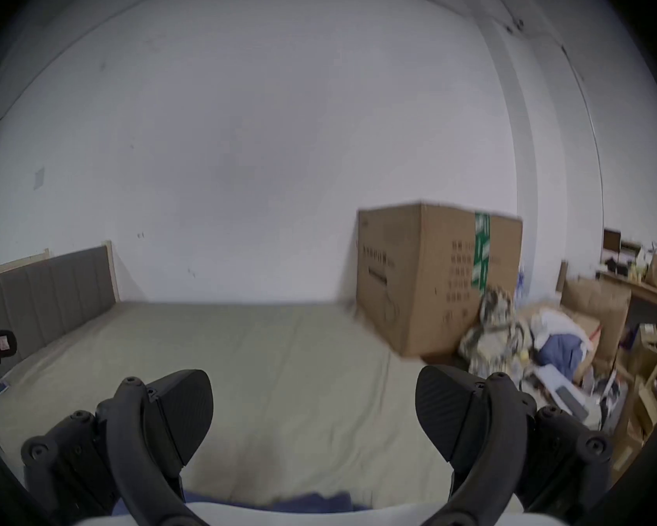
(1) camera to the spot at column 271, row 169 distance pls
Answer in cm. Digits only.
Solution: 104.9
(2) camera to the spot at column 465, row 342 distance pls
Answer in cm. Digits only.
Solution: 65.6
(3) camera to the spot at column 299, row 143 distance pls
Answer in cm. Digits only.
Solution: 104.5
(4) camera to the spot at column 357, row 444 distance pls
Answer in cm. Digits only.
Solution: 35.5
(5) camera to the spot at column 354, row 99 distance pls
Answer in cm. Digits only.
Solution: 103.6
